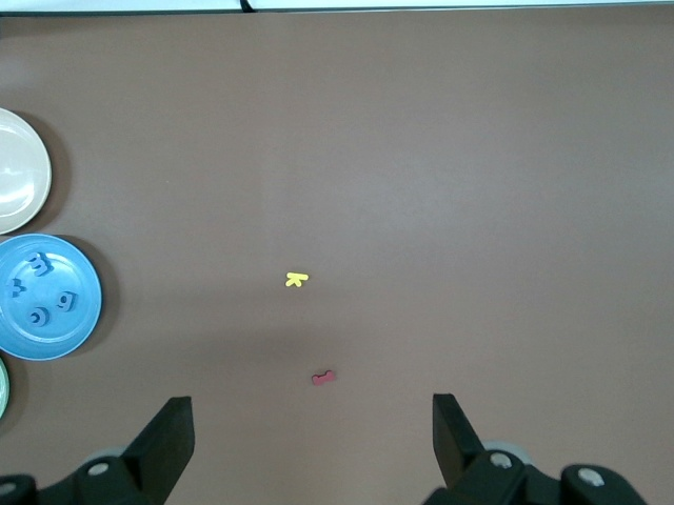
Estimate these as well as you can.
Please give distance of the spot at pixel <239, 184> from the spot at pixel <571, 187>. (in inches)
20.7
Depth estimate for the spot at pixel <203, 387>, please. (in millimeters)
661
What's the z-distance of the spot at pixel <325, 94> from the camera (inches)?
25.1
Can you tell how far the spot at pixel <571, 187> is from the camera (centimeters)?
64.2
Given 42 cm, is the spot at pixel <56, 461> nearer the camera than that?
no
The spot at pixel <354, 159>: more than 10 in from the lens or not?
yes
